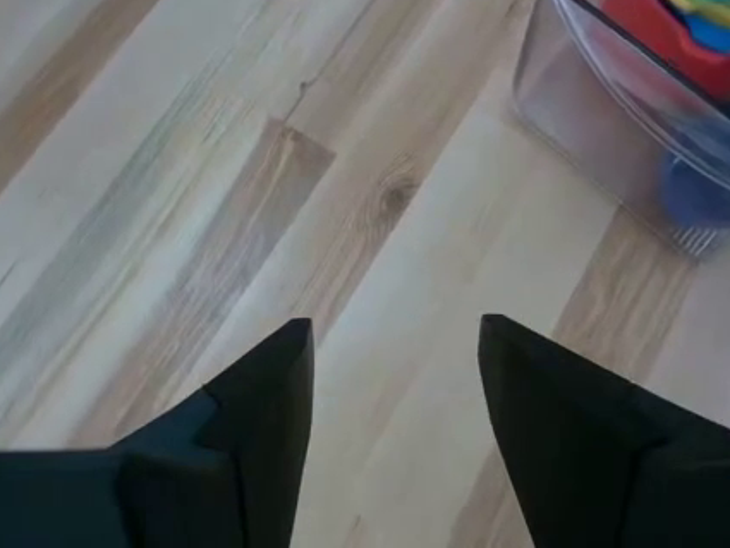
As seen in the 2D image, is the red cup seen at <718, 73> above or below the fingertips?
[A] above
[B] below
[A]
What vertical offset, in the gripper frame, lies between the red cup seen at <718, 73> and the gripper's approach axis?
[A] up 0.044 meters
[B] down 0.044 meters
[A]
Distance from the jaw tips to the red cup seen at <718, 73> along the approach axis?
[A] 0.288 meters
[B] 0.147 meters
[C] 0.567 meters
[B]
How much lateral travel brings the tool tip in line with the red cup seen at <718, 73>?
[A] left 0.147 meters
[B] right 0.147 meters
[B]
